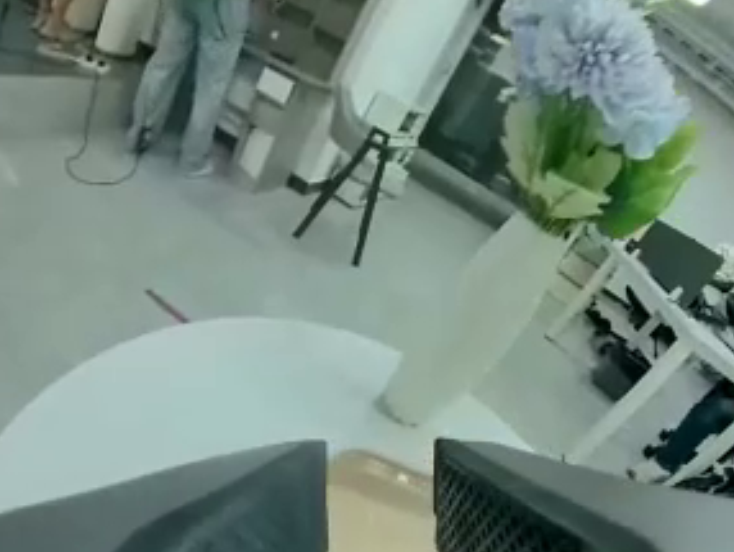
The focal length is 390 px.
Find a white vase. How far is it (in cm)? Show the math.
Location: (470, 329)
Opposite edges: (444, 297), (506, 347)
Span in the image = √((506 − 444)² + (347 − 297)²) = 80 px
Real span ≈ 6.5 cm
Depth = focal length × real span ÷ span in the image = 390 × 6.5 ÷ 80 = 31.7 cm
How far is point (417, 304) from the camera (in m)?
2.22
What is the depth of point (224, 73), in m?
1.85
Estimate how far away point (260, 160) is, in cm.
224.2
